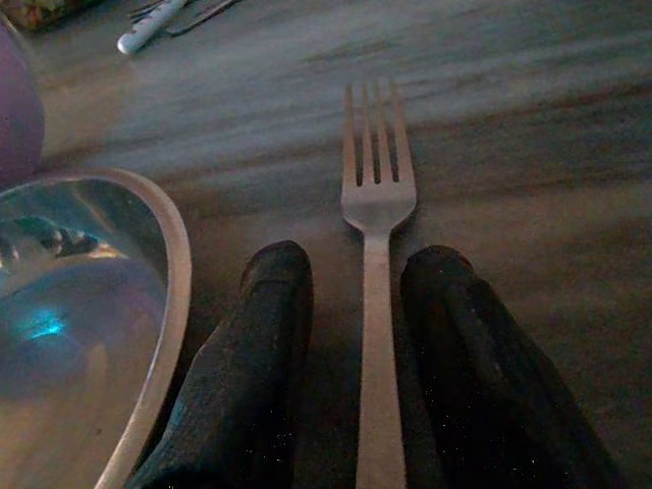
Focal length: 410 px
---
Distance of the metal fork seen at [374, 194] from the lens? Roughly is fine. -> approx. 13 centimetres
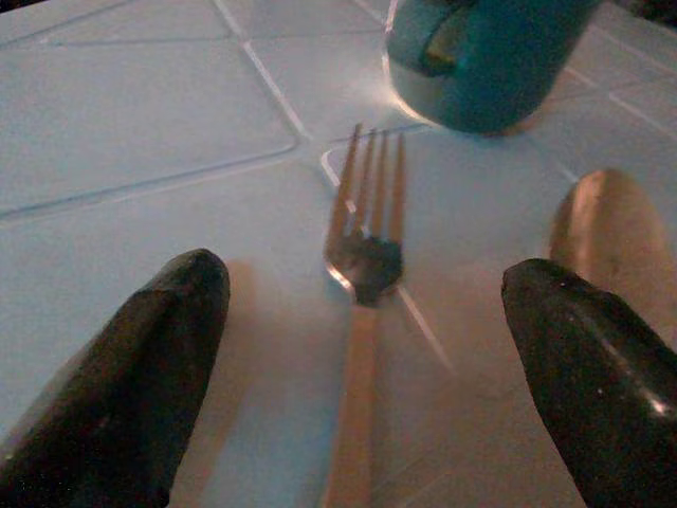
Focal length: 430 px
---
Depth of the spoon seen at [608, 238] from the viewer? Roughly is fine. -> approx. 12 centimetres
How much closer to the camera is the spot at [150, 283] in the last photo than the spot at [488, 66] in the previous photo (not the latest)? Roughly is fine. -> 8 centimetres
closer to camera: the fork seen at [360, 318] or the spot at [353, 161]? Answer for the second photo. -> the fork seen at [360, 318]
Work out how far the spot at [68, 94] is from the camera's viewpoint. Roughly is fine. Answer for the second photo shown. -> approx. 15 centimetres
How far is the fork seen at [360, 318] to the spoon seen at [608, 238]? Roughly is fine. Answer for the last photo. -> approx. 8 centimetres
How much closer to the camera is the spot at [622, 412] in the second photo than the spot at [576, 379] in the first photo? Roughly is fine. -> 2 centimetres
